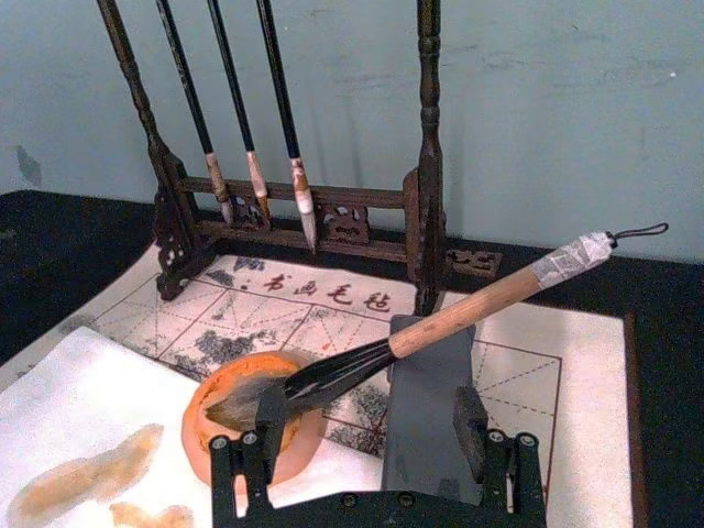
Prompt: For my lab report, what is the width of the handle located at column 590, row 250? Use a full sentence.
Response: The real width of the handle located at column 590, row 250 is roughly 0.012 meters.

